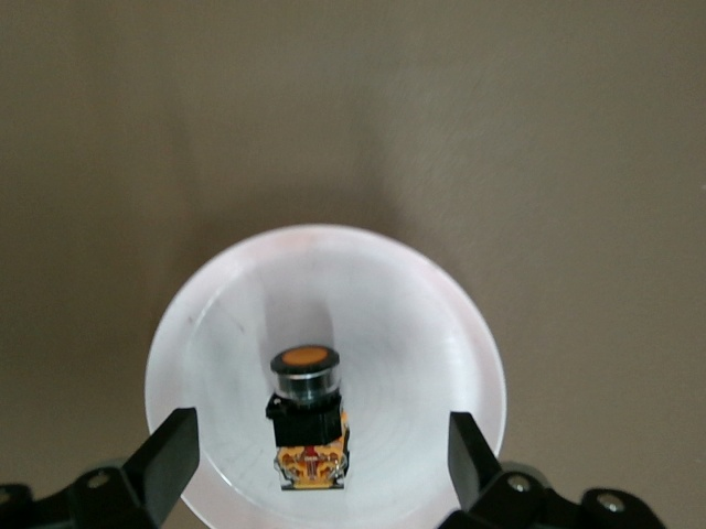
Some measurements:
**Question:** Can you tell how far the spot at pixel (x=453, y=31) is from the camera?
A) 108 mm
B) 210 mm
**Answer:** B

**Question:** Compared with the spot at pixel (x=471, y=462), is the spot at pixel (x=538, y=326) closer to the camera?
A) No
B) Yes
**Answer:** A

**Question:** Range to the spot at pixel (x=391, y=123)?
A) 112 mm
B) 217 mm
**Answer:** B

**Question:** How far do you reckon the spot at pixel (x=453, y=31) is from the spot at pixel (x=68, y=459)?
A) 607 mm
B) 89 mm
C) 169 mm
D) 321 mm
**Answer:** D

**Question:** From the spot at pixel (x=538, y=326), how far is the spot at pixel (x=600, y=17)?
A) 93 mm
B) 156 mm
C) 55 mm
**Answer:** B

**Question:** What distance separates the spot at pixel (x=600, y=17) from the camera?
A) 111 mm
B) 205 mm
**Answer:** B

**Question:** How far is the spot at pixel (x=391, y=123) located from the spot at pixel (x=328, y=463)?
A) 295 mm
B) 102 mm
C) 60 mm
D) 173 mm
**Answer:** D

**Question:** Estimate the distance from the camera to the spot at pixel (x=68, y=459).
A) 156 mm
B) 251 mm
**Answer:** B

